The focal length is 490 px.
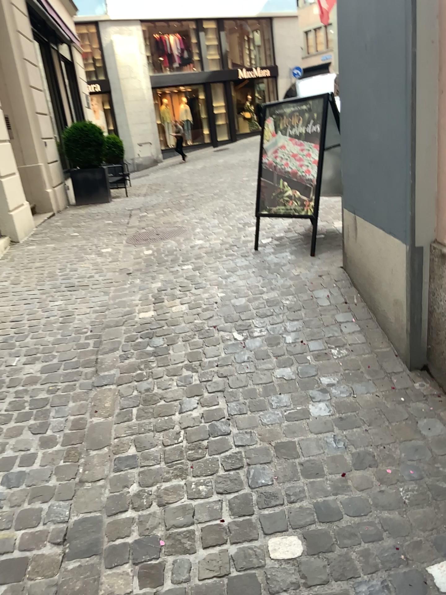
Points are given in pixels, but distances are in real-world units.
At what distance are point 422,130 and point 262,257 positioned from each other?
1916 mm

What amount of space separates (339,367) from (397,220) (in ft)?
2.41

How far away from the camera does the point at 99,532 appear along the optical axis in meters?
1.71

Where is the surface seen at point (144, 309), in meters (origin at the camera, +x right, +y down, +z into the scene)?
(-0.52, 0.12, 3.26)

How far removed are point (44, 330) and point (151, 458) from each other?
1.49 metres

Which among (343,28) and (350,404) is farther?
(343,28)

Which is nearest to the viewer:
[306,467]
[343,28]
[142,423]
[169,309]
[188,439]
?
[306,467]

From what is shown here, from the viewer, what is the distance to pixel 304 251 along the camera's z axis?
3734 mm

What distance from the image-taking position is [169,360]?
2.65 metres

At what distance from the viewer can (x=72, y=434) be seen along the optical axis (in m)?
2.19

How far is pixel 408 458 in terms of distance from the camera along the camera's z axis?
181 centimetres

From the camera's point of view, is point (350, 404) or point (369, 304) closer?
point (350, 404)

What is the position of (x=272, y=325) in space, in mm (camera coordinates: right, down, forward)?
(284, 196, 2807)

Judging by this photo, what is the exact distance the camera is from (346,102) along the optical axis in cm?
270

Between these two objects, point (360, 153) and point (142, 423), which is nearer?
point (142, 423)

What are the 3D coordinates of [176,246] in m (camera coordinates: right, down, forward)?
(-0.41, -0.40, 4.47)

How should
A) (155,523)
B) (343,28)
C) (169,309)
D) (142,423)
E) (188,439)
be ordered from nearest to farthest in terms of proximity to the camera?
(155,523)
(188,439)
(142,423)
(343,28)
(169,309)

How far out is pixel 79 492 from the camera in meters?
1.88

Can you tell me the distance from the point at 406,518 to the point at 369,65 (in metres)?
1.93

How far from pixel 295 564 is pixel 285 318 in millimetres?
1516

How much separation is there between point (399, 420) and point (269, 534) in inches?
29.1

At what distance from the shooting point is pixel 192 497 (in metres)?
1.78

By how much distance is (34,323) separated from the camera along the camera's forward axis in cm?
327
